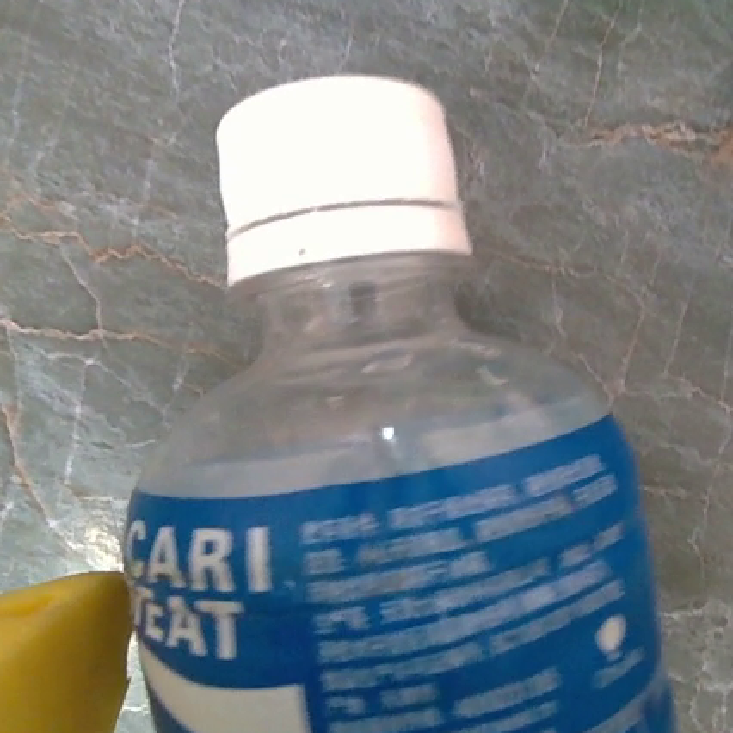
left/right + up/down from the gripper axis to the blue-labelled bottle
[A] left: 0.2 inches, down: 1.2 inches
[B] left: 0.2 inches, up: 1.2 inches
[B] left: 0.2 inches, up: 1.2 inches
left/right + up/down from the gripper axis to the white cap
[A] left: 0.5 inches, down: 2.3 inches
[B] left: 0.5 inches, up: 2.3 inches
[B] left: 0.5 inches, up: 2.3 inches
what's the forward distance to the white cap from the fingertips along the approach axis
0.4 inches.
